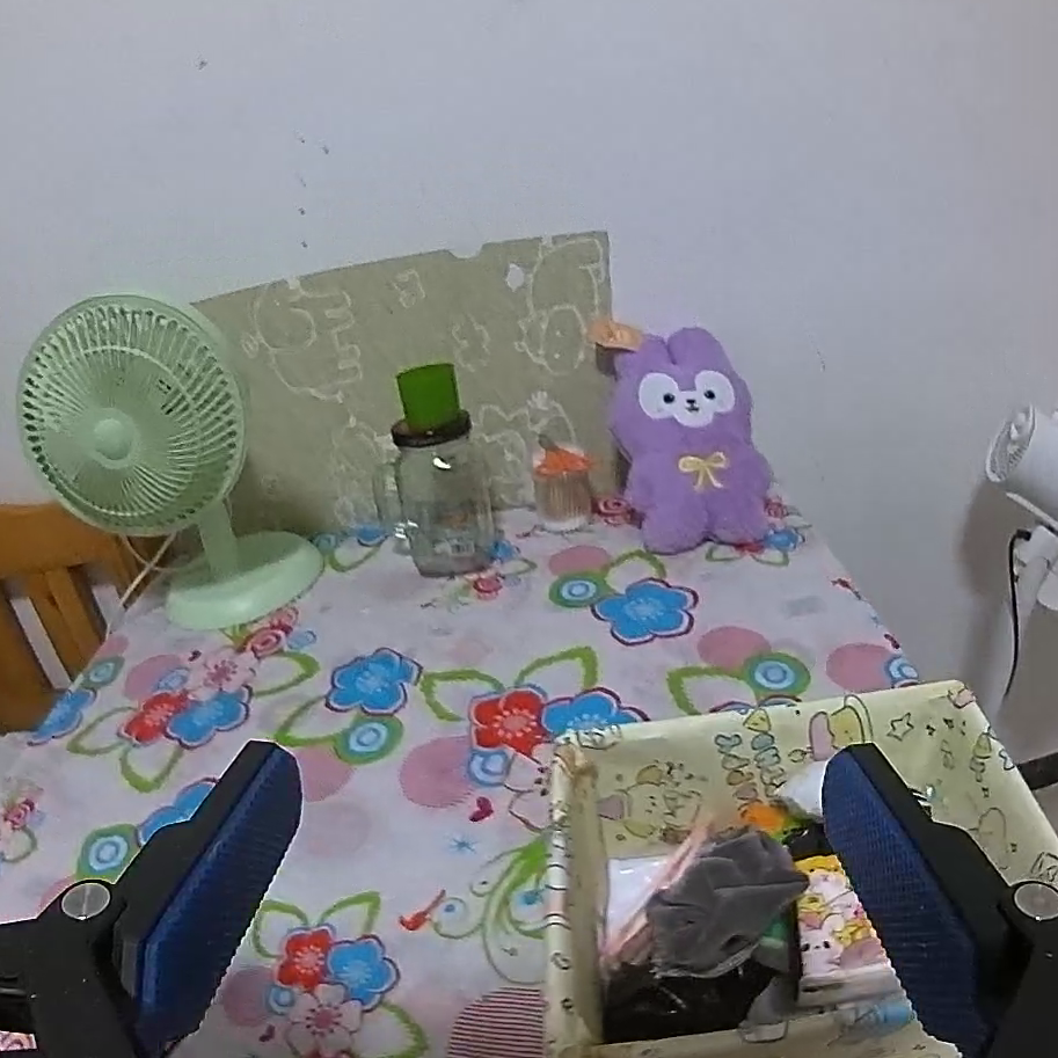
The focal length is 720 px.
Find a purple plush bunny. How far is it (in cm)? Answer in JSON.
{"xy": [688, 440], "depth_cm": 62.6}
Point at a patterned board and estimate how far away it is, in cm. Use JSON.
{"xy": [438, 341], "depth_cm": 69.4}
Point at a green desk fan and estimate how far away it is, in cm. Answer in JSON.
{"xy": [130, 446], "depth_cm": 48.3}
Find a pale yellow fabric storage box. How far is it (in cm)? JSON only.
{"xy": [1006, 770], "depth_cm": 24.5}
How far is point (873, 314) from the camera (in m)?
0.694
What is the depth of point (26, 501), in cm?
72.2
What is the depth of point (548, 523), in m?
0.711
